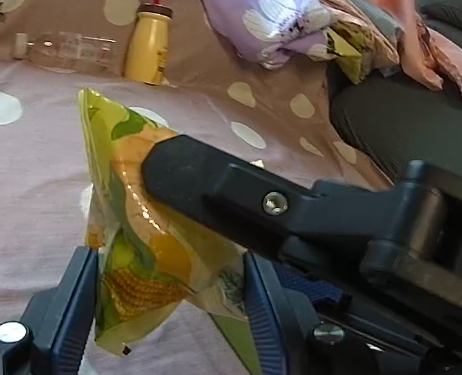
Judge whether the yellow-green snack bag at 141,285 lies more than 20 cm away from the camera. no
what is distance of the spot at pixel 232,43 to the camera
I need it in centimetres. roughly 73.0 cm
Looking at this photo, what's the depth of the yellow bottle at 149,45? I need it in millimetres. roughly 631 mm
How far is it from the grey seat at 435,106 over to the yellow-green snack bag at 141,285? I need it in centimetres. roughly 99.2 cm
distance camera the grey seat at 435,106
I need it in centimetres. roughly 89.7 cm
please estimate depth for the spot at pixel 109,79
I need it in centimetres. roughly 58.7 cm
